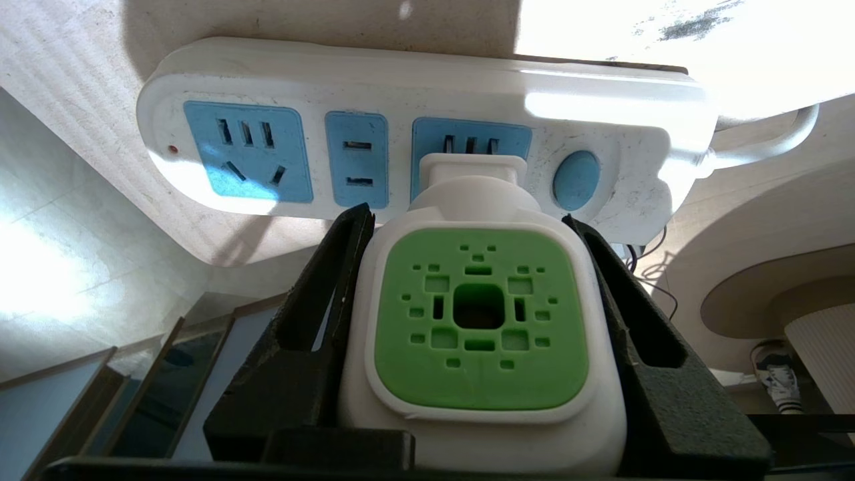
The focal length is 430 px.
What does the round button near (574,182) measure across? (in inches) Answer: About 0.6in across.
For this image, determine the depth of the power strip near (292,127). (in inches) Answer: Estimated at 5.4in.
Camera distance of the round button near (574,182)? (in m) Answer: It's roughly 0.144m from the lens.
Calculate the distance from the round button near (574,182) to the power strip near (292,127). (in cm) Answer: Close to 9.4cm.
